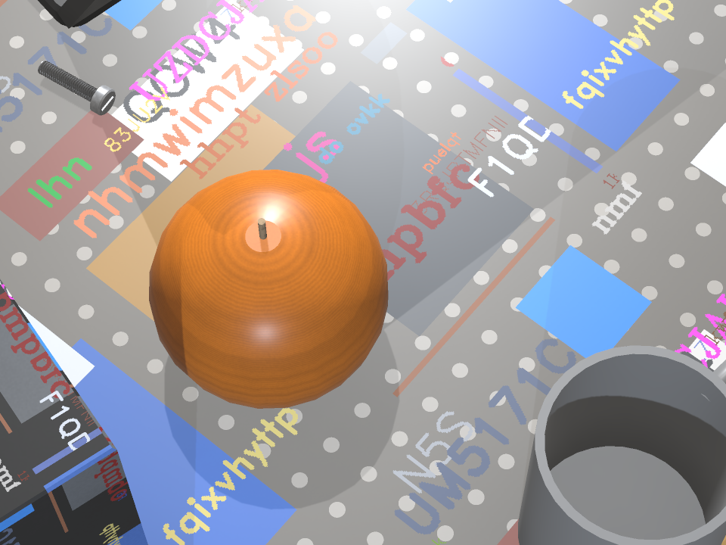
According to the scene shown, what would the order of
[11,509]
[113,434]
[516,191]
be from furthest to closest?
1. [516,191]
2. [113,434]
3. [11,509]

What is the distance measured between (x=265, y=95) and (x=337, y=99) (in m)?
0.028

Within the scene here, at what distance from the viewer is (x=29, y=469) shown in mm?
460

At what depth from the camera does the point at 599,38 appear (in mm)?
759

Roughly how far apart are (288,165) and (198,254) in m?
0.109

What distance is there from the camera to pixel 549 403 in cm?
59.8

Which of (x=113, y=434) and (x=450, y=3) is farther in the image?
(x=450, y=3)

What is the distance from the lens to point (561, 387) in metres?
0.600

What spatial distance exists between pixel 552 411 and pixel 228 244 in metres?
0.121

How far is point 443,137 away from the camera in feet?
2.422

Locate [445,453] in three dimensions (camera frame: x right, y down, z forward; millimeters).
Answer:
(30, 65, 678)

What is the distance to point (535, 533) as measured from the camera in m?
0.624

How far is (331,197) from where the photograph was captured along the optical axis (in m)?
0.651

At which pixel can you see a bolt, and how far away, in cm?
(80, 88), 74.1 cm

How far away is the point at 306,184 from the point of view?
0.651 m

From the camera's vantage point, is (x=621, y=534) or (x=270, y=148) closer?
(x=621, y=534)

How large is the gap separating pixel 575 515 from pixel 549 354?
0.123 meters

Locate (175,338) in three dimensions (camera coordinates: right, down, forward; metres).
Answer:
(-0.063, 0.022, 0.642)
